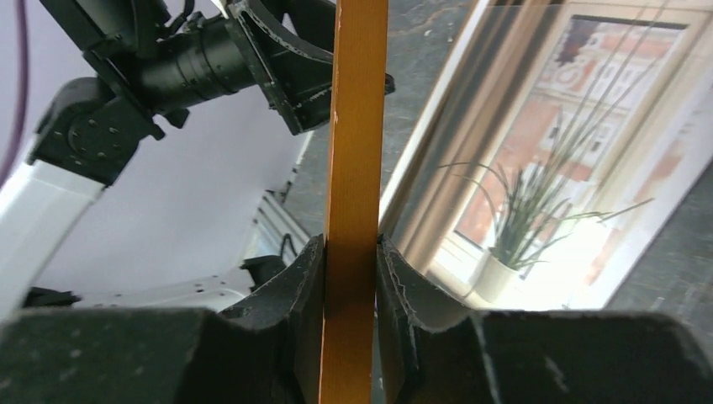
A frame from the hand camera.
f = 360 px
For the point at x=212, y=70 versus the point at x=607, y=226, closer to the camera is the point at x=212, y=70.
In this image, the depth of the point at x=188, y=27 is roughly 0.280 metres.
Taking the point at x=145, y=118 as the reference, the point at x=446, y=199 is farther away by 0.167 metres.
The z-distance from the camera to the point at x=395, y=135 is 0.545 metres.
The camera is separated from the point at x=403, y=290 by 0.089 metres.
Measured point to point, the point at x=446, y=199 and the point at x=188, y=27 are 0.330 metres apart.
